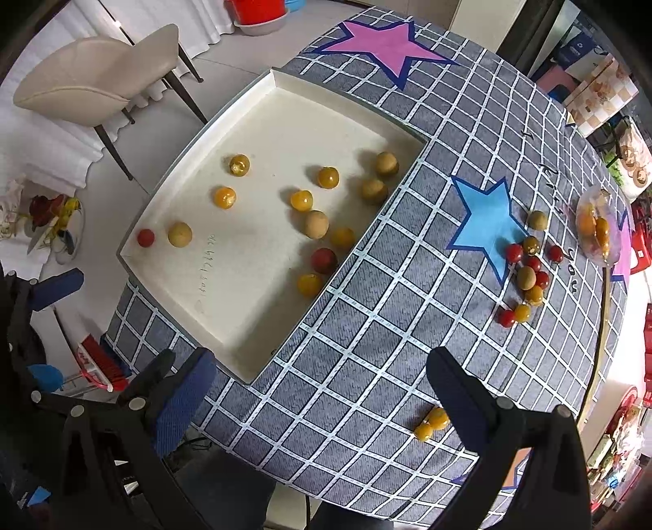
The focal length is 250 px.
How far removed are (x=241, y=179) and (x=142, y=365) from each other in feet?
0.817

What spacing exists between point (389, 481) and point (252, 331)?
235 mm

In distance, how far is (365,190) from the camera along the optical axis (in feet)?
0.717

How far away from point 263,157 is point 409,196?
160mm

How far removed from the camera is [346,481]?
0.215m

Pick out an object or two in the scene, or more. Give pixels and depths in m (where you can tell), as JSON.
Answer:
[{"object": "white tray", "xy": [228, 351], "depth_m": 0.231}, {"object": "broom", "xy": [100, 363]}, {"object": "blue star", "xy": [487, 220], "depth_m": 0.231}, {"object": "beige chair", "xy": [102, 78]}, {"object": "red tomato", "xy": [146, 237], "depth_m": 0.230}]

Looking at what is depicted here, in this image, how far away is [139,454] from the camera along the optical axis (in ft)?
0.132

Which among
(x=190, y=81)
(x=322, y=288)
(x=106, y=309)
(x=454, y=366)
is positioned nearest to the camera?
(x=454, y=366)

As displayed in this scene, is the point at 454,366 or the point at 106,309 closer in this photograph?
the point at 454,366

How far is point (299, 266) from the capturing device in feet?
0.770

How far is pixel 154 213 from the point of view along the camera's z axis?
0.235 m

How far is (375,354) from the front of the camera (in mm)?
226

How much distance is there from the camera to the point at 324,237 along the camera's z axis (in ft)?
0.773

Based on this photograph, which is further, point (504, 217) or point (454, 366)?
point (504, 217)

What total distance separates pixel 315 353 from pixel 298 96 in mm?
299

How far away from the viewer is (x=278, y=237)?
237mm

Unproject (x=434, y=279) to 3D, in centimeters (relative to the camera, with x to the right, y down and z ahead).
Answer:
(11.3, 0.1, 23.1)

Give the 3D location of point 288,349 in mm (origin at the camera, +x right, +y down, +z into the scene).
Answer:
(-30, 68, 232)
